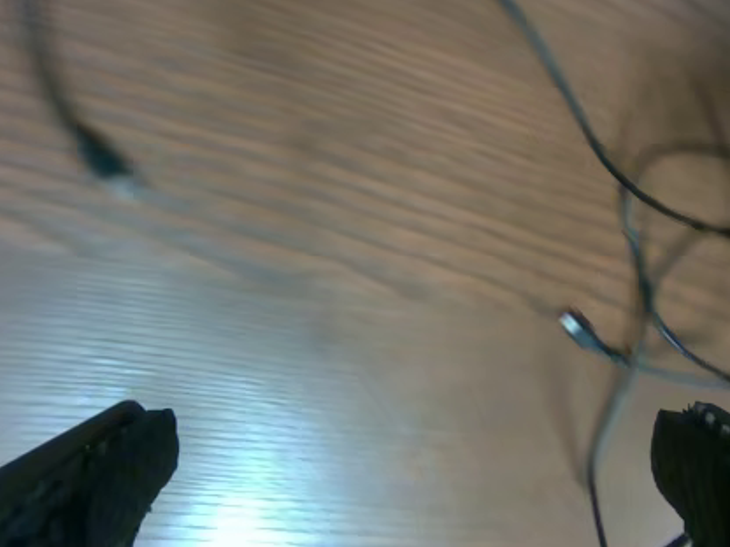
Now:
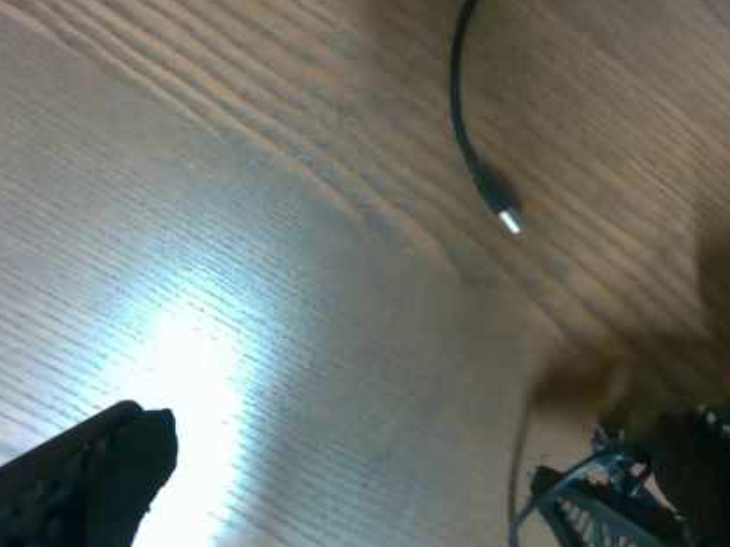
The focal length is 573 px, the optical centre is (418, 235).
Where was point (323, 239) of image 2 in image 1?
out of view
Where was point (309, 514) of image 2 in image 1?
out of view
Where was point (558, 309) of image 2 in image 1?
[210, 246]
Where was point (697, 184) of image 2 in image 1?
[309, 61]
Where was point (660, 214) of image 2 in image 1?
[280, 107]
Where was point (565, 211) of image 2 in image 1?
[166, 139]
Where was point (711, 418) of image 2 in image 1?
on the gripper
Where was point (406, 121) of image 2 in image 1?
out of view
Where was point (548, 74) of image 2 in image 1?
out of view
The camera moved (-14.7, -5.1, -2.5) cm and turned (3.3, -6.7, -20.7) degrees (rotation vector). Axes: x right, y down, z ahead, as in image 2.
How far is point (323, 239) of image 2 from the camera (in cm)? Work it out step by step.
Same point in image 1: out of view, so can't triangulate
Estimated depth ≈ 29.1 cm
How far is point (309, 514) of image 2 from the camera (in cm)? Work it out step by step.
Same point in image 1: out of view, so can't triangulate
Estimated depth ≈ 31.6 cm
